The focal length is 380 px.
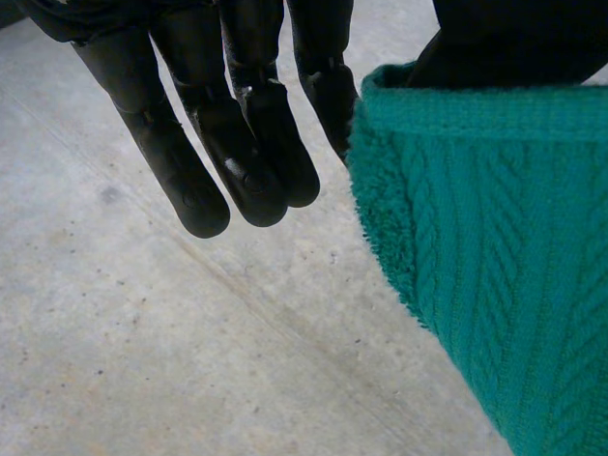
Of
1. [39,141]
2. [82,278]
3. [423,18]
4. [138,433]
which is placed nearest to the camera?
[138,433]

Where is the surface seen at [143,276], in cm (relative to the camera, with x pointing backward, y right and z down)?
(-76.4, -32.3, 9.9)

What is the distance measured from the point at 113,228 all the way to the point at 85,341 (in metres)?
0.241

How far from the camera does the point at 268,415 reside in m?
0.647

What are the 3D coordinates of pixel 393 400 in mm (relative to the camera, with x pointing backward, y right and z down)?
(-667, 160, 306)

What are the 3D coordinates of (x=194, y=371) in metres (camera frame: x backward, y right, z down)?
(-0.679, -0.196, 0.258)

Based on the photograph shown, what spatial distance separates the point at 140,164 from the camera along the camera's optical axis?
906 mm

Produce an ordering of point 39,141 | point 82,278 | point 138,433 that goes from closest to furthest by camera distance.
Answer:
point 138,433, point 82,278, point 39,141

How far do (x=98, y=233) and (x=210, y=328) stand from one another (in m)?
0.332

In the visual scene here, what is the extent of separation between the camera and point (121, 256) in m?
0.785

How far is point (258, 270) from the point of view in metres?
0.780

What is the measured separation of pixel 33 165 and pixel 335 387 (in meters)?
0.850

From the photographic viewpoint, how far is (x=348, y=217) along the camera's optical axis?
2.796ft

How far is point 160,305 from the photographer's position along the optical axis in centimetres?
73.6

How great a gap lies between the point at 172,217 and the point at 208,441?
17.69 inches

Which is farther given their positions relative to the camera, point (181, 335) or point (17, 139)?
point (17, 139)

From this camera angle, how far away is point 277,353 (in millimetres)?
700

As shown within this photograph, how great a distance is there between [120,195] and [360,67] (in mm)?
727

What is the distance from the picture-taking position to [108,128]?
96.1 centimetres

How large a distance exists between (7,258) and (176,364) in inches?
16.93

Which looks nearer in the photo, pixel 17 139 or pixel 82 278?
pixel 82 278

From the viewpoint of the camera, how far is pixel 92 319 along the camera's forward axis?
718 mm

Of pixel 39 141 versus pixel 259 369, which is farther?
pixel 39 141
